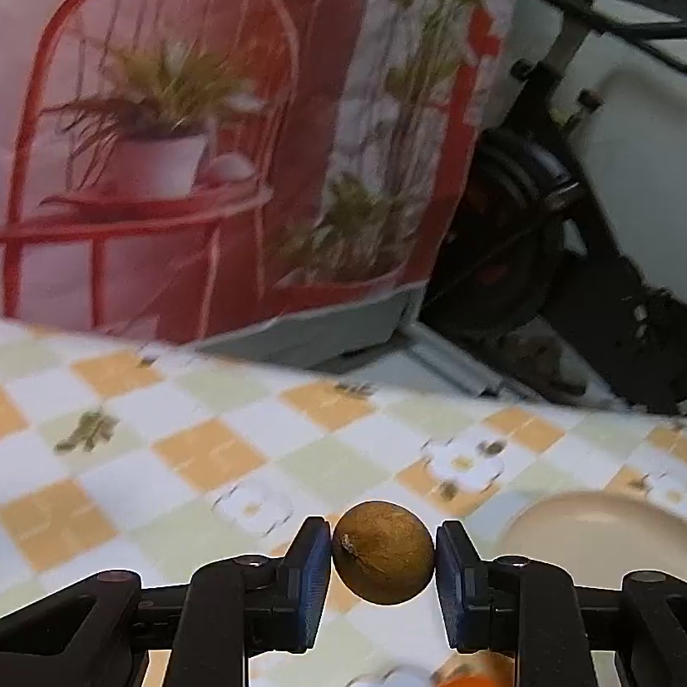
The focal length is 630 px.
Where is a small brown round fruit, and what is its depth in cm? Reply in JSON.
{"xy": [383, 564], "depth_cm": 14.4}
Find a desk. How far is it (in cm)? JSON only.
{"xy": [60, 491], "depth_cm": 32.5}
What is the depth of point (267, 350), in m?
1.14
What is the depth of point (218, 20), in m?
0.69
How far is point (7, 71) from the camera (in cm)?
53.1
